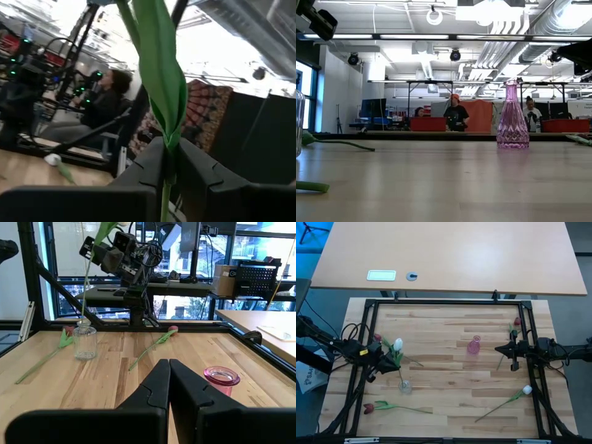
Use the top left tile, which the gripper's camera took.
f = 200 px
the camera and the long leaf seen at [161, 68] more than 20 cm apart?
No.
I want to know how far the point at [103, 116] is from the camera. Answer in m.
2.171 m.
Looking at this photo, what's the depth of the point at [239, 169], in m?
1.996 m.
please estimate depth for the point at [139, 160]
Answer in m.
0.076 m.
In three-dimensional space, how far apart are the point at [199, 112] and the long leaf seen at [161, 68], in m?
2.772 m.
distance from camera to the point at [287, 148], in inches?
66.4 in.
